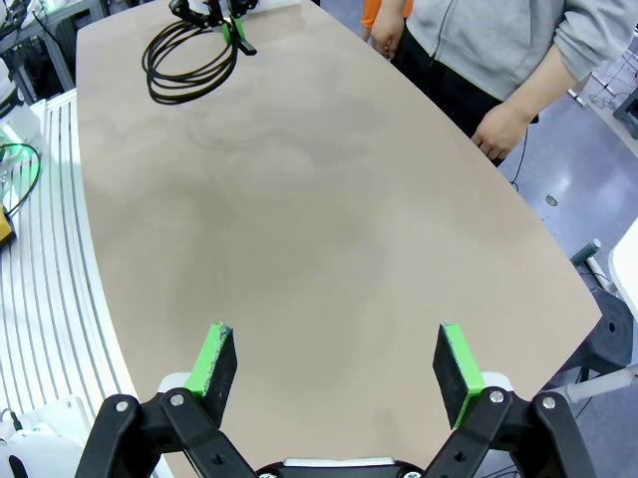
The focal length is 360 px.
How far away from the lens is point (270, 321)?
38.6 cm

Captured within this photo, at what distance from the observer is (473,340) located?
39.4cm

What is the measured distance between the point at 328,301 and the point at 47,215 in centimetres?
61.1

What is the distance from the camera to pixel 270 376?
0.357 metres

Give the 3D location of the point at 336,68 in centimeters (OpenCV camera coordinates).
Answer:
(2.8, -33.6, 62.4)

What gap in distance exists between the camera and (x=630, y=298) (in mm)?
449

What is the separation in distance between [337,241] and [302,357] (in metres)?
0.148

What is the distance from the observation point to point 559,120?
2159 millimetres

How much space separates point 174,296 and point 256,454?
197 millimetres

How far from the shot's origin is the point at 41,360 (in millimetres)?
452

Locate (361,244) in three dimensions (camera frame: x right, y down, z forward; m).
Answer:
(0.049, -0.002, 0.443)

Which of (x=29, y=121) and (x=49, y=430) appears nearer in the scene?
(x=49, y=430)

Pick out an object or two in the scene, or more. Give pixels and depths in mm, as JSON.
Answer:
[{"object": "held coil", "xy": [190, 59], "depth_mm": 615}]

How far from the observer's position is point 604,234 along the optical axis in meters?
1.667

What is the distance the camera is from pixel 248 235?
435mm

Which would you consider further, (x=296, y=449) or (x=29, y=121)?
(x=29, y=121)

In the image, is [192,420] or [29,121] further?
[29,121]

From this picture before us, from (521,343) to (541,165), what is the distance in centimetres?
193.0
